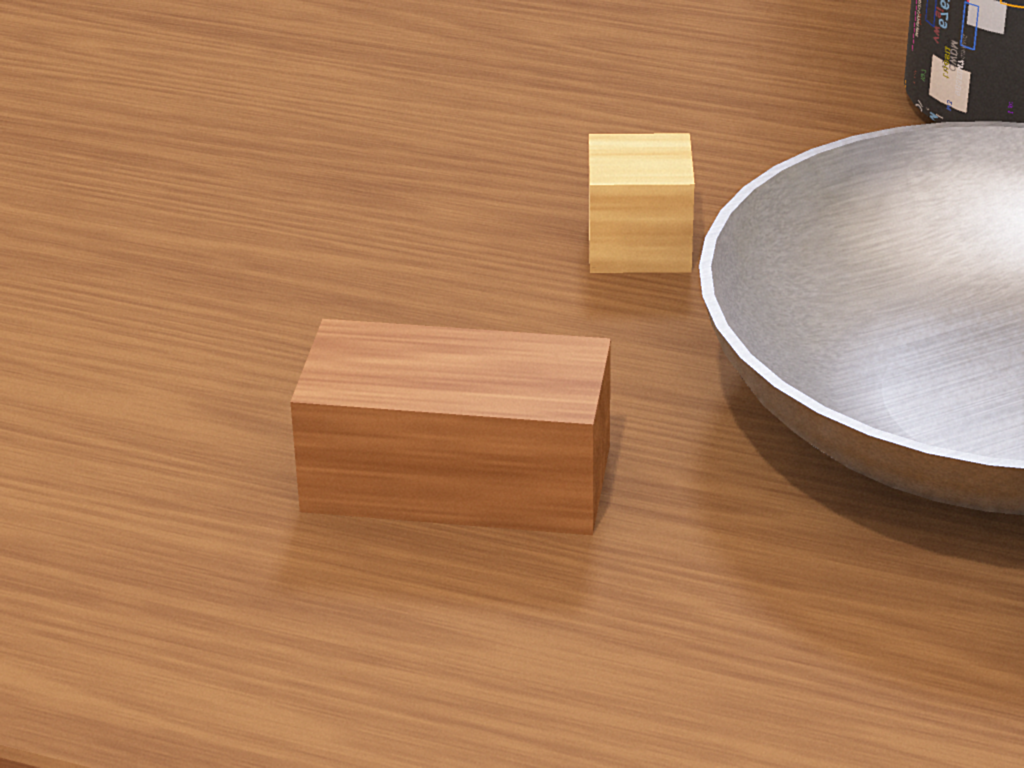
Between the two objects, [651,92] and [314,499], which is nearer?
[314,499]

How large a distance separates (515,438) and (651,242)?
0.131 m

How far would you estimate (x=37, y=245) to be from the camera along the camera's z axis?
73.4 cm

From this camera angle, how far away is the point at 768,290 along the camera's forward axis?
669mm

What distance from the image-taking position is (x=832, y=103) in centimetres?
80.1

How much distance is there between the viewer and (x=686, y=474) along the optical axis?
0.633 meters

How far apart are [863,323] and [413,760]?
0.209 metres

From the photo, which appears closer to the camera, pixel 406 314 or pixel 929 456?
pixel 929 456

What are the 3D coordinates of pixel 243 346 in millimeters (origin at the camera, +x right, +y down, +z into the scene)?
(-77, -11, 687)

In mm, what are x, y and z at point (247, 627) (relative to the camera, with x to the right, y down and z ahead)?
(-65, 60, 586)

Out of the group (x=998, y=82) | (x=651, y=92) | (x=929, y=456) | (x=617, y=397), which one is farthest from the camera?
(x=651, y=92)

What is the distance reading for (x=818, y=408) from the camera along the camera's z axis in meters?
0.584

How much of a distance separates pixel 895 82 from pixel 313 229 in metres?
0.212

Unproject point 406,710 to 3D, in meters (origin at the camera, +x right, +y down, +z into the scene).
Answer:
(-0.025, 0.077, 0.560)

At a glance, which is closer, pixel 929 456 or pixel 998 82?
pixel 929 456

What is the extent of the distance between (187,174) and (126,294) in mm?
72

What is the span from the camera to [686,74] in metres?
0.819

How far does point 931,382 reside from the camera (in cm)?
65.9

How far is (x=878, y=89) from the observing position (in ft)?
2.652

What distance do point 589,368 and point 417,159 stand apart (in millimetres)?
183

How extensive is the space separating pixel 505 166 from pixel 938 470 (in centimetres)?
24.1

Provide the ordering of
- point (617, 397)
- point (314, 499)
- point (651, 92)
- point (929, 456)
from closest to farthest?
point (929, 456)
point (314, 499)
point (617, 397)
point (651, 92)

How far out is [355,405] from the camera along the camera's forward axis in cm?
60.1
